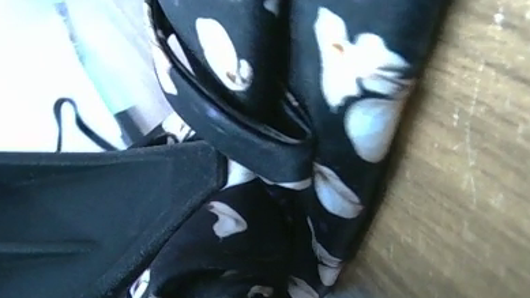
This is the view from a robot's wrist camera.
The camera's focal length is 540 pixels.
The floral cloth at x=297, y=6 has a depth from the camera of 2.5 inches.
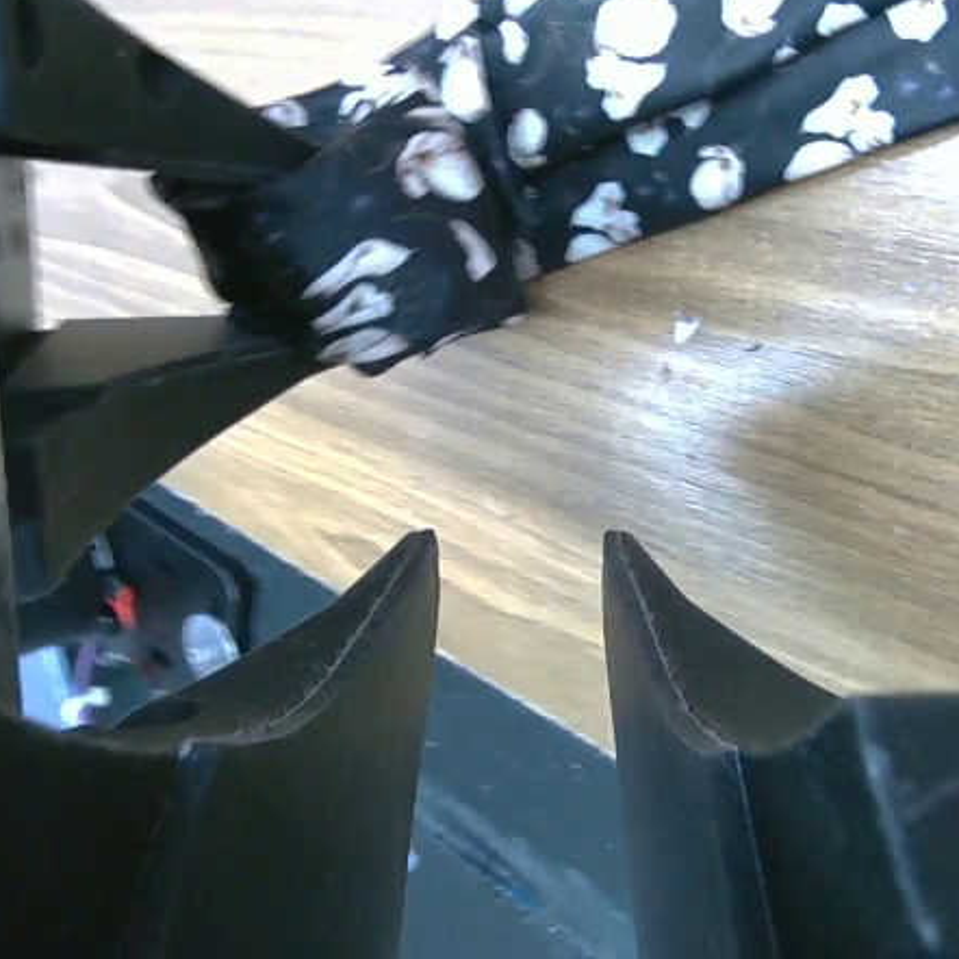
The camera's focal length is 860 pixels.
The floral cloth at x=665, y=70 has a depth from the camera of 6.6 inches.
